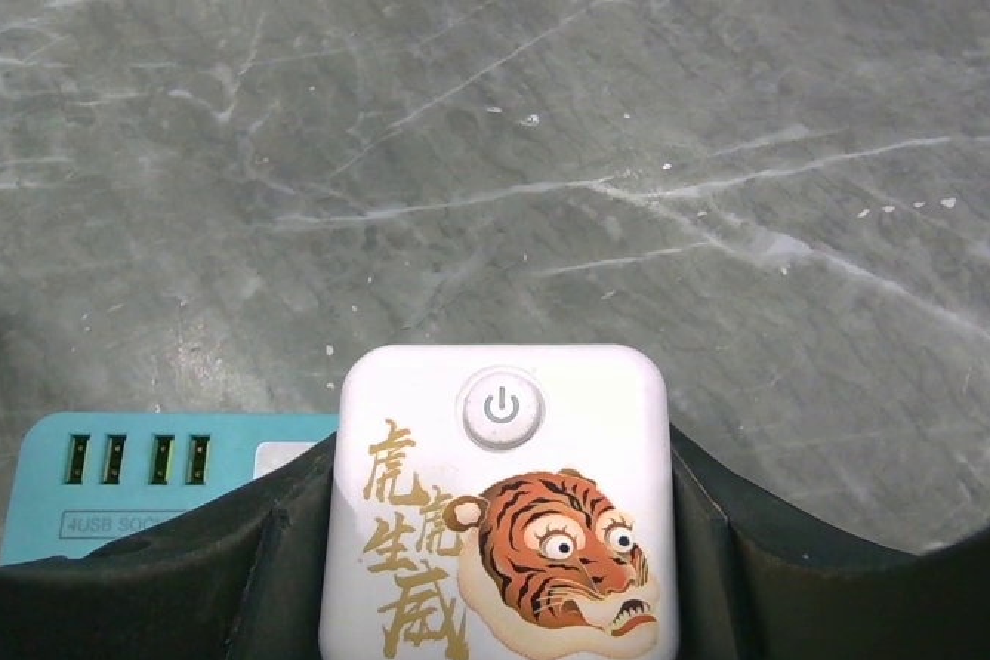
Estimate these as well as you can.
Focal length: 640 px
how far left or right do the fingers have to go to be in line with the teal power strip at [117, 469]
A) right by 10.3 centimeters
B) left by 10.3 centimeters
B
